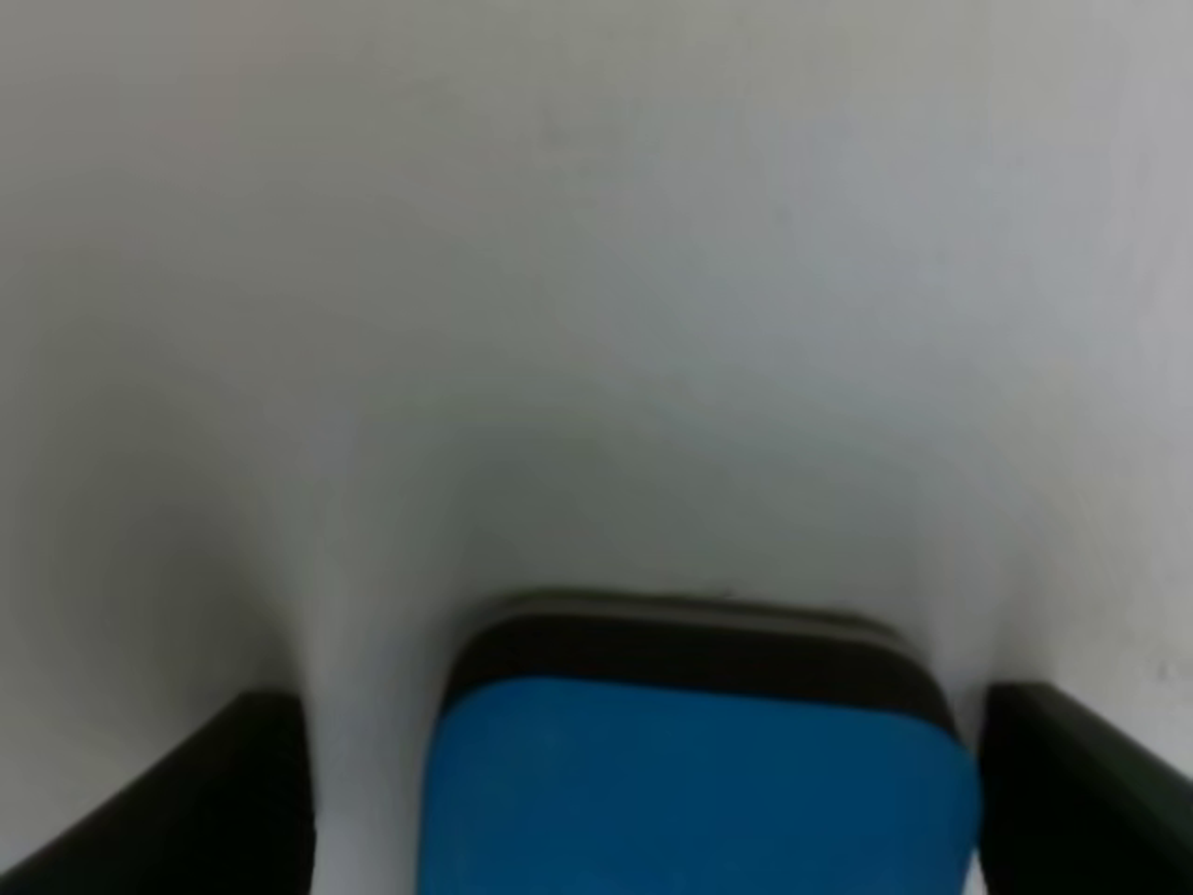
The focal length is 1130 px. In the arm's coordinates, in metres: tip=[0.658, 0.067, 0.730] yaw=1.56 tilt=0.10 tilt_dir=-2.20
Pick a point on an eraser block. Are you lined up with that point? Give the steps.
Eraser block: at (694, 780)
Where the gripper would land: (636, 729)
Gap right in the picture ≈ 0.006 m
Gap up in the picture ≈ 0.011 m (measured in the arm's xy plane; from this camera angle, the point appears below the landing spot)
Picture right, in the arm's axes = (cos(yaw), sin(yaw)) = (cos(1.56), sin(1.56)) = (0.011, 1.000)
Picture up, in the arm's axes = (-sin(yaw), cos(yaw)) = (-1.000, 0.011)
Move = gap right × picture right + gap up × picture up = 0.006 × (0.011, 1.000) + 0.011 × (-1.000, 0.011) = (-0.011, 0.006) m
Goal = tip + move = (0.658, 0.067) + (-0.011, 0.006) = (0.647, 0.073) m
Distance to move = √((-0.011)² + 0.006²) = 0.013 m
Lined up (within 0.02 m)? 0.013 < 0.02, so yes
